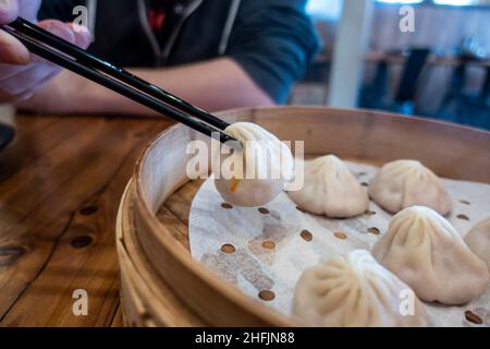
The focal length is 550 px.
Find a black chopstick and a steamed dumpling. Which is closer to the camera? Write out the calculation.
Black chopstick: at (113, 70), depth ≈ 28.7 cm
Steamed dumpling: at (354, 295), depth ≈ 25.4 cm
Depths: 25.4 < 28.7
Closer: steamed dumpling
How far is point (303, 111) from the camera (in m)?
0.402
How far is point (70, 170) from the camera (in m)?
0.388
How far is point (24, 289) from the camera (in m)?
0.275
